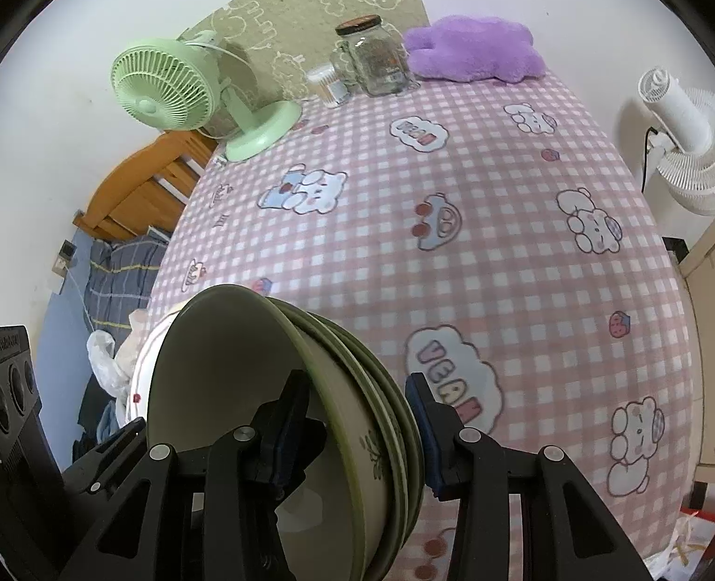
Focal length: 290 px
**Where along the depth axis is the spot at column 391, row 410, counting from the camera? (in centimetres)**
8.4 centimetres

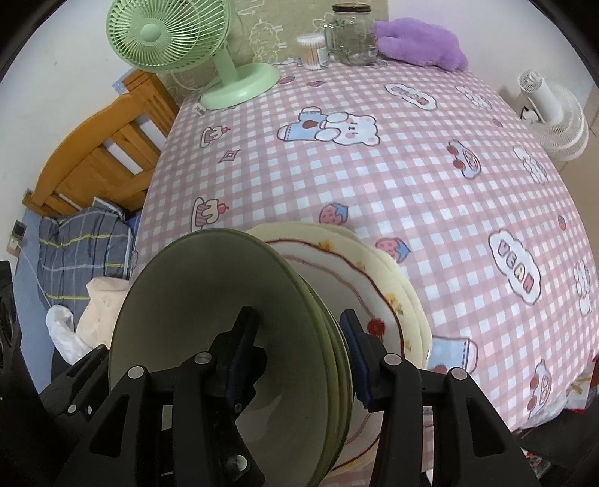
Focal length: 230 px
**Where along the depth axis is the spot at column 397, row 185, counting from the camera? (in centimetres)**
22.1 centimetres

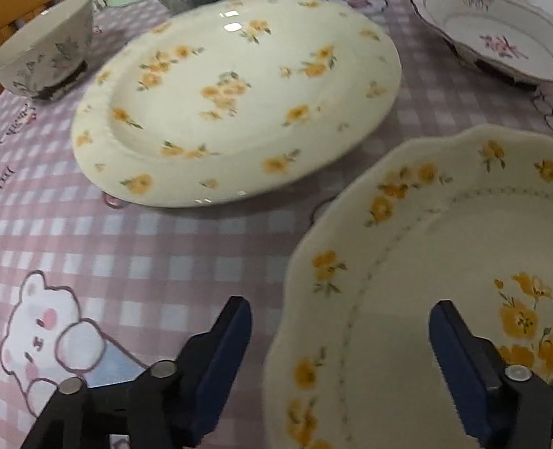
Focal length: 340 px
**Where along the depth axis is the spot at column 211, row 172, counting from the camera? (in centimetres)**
14.1 centimetres

